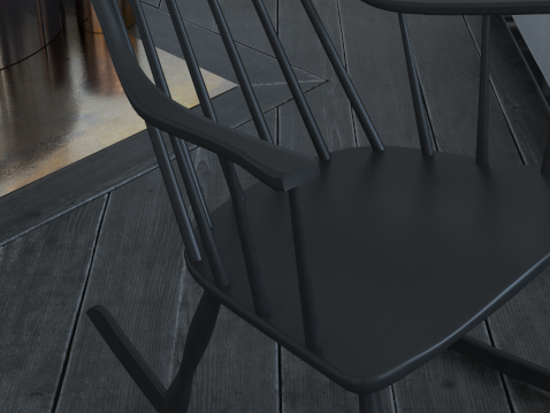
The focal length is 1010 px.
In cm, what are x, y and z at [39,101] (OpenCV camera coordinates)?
(-56, -25, 241)

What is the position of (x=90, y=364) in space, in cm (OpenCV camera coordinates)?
(-29, 25, 169)

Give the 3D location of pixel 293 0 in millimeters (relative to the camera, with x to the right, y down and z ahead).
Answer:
(55, -596, 2900)

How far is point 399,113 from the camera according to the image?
91.9 inches

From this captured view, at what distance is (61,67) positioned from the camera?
2.56 m

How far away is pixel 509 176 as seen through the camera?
56.0 inches

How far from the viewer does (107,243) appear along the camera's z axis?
1948 mm

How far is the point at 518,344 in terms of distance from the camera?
1699mm

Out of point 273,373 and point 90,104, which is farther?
point 90,104

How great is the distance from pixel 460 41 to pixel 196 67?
138cm

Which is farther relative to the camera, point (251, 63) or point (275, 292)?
point (251, 63)

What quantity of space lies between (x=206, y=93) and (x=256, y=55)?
1180mm

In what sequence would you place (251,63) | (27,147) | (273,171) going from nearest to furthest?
1. (273,171)
2. (27,147)
3. (251,63)

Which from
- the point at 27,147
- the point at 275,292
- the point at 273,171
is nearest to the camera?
the point at 273,171

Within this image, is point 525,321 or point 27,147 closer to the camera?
point 525,321

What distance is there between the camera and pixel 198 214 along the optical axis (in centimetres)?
124

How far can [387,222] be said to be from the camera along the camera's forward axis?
136 centimetres

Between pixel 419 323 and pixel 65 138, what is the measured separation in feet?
4.28

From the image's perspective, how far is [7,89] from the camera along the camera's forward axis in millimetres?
2467

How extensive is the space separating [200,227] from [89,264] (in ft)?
2.30

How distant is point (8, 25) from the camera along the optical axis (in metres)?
2.52

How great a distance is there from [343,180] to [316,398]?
352 millimetres

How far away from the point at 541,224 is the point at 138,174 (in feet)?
3.45
